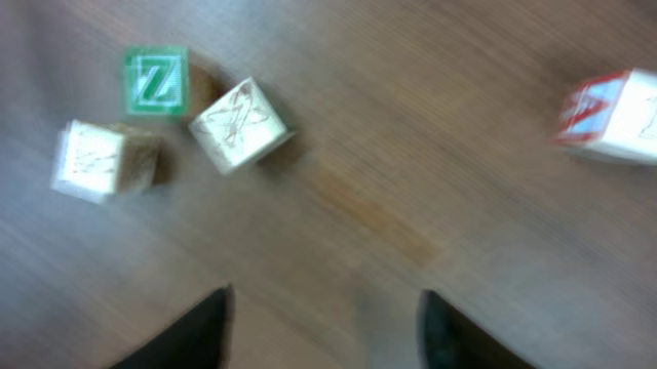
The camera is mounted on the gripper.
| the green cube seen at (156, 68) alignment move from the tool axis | left: 3 inches, then up: 2 inches |
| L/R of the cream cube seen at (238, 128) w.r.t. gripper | left |
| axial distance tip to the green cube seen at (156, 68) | 3 inches |
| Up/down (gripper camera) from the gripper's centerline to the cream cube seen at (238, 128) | up |
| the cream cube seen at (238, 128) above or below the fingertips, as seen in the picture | above |
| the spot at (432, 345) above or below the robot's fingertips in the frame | below |
